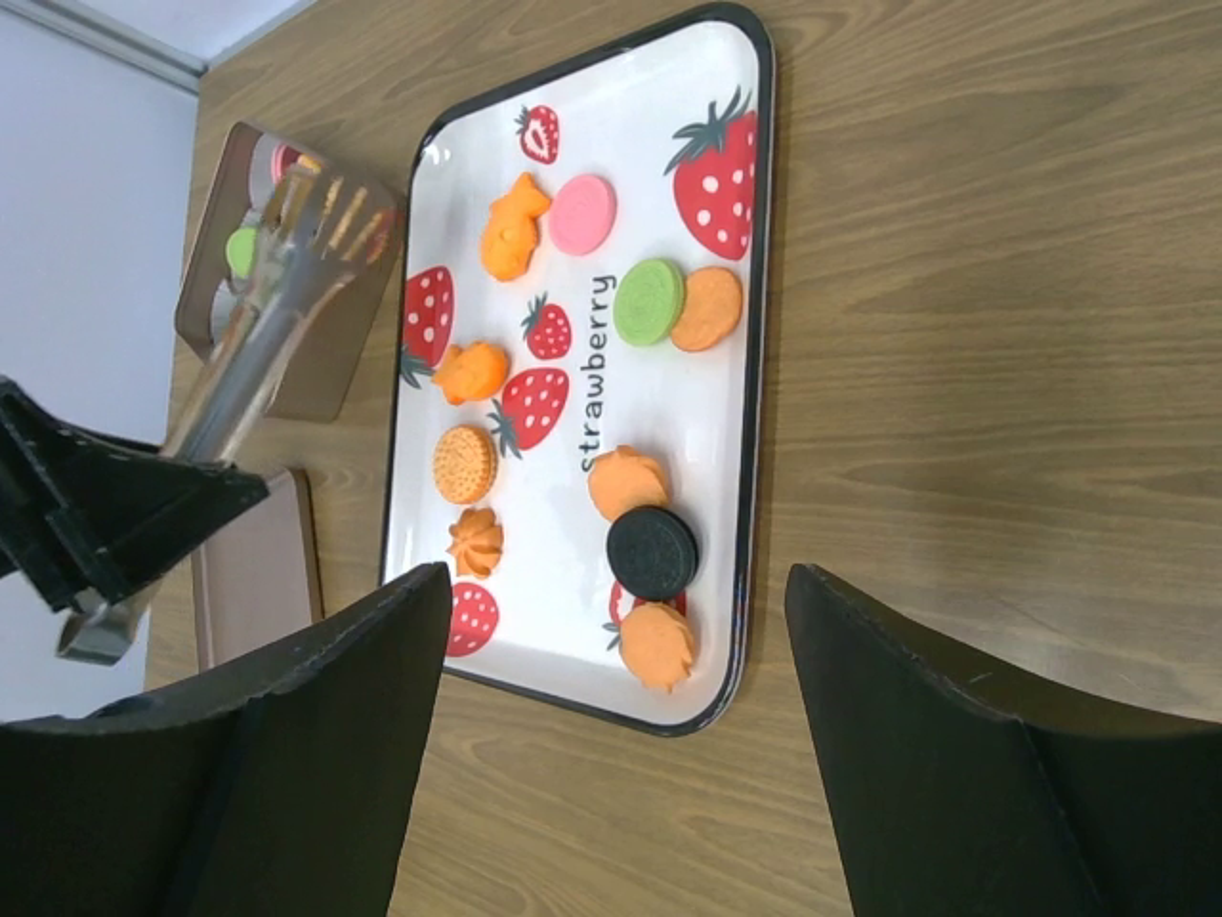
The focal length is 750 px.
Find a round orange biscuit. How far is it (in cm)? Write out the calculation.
Location: (464, 457)
Opposite edges: (465, 426), (465, 503)
Apparent size = 503 - 426 = 77 px
Real size: about 4.6 cm
Depth = focal length * real size / apparent size = 750 * 4.6 / 77 = 44.8 cm
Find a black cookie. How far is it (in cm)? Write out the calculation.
Location: (652, 543)
Opposite edges: (653, 507), (653, 600)
Apparent size = 600 - 507 = 93 px
Real size: about 4.5 cm
Depth = focal length * real size / apparent size = 750 * 4.5 / 93 = 36.3 cm
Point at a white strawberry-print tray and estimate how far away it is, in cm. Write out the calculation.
Location: (663, 113)
Opposite edges: (558, 702), (600, 50)
Apparent size = sqrt((600 - 558)^2 + (702 - 50)^2) = 653 px
Real size: about 35.9 cm
Depth = focal length * real size / apparent size = 750 * 35.9 / 653 = 41.2 cm
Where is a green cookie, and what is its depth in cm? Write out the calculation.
Location: (652, 287)
Opposite edges: (635, 344), (662, 260)
Apparent size = sqrt((662 - 635)^2 + (344 - 260)^2) = 88 px
Real size: about 4.3 cm
Depth = focal length * real size / apparent size = 750 * 4.3 / 88 = 36.6 cm
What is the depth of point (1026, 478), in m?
0.28
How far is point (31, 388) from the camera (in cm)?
70.2
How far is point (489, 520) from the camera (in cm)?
44.5
